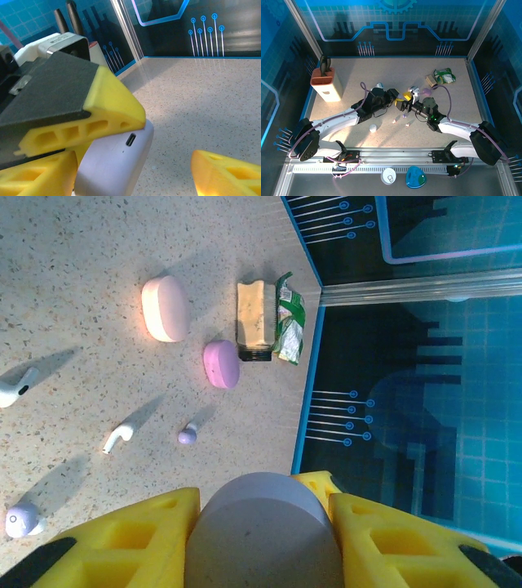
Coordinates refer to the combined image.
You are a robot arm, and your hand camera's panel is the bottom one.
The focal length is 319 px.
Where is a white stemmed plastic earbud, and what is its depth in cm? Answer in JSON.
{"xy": [116, 434], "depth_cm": 26.5}
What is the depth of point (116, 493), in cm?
27.5
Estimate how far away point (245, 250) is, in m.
0.44
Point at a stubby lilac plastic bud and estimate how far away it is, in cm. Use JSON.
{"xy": [188, 434], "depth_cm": 33.7}
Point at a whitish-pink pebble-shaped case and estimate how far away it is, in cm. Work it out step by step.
Position in the image: (165, 308)
Opposite edges: (158, 278), (171, 341)
Apparent size = √((171 - 158)² + (341 - 278)²) = 64 px
Physical size ≈ 5.5 cm
Distance from the camera = focal length × physical size / apparent size = 319 × 5.5 / 64 = 27.4 cm
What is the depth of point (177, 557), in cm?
6.3
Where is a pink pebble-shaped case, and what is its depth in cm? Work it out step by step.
Position in the image: (220, 363)
Opposite edges: (219, 341), (224, 388)
Apparent size = √((224 - 219)² + (388 - 341)²) = 47 px
Physical size ≈ 5.5 cm
Distance from the camera = focal length × physical size / apparent size = 319 × 5.5 / 47 = 37.3 cm
